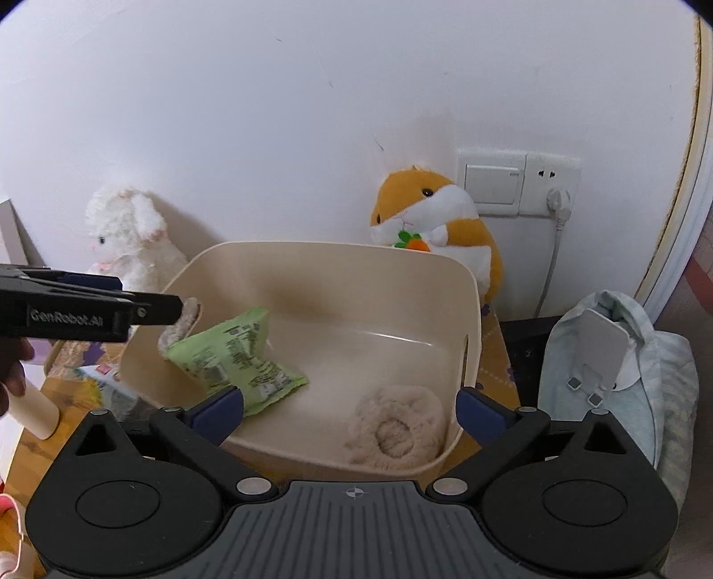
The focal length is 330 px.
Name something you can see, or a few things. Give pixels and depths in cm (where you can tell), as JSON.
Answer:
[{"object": "green snack packet", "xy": [236, 356], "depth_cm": 30.2}, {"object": "plugged cable", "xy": [557, 201]}, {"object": "orange hamster plush", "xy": [437, 232], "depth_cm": 31.5}, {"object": "beige plastic bin", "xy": [339, 256], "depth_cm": 33.2}, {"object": "beige fuzzy slipper", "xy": [397, 430], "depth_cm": 25.0}]

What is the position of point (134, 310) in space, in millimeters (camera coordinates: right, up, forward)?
(-121, 1, 155)

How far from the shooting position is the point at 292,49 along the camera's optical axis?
26.4 cm

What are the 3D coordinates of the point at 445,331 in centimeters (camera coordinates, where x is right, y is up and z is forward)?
(9.5, -1.9, 33.4)

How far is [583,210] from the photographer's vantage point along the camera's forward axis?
0.38 meters

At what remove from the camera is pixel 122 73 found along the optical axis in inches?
10.03

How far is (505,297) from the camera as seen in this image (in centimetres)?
48.2

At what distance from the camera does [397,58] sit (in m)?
0.27

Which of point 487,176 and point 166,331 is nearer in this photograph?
point 166,331

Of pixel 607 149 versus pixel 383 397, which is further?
pixel 607 149

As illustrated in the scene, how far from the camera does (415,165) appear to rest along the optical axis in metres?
0.36

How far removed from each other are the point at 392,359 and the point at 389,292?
0.07m

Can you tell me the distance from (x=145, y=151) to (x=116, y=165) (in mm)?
60

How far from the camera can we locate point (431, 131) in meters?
0.33

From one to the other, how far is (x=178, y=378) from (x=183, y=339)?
0.04 meters

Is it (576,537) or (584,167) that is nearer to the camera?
(576,537)

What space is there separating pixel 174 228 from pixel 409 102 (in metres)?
0.36

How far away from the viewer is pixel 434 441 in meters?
0.24
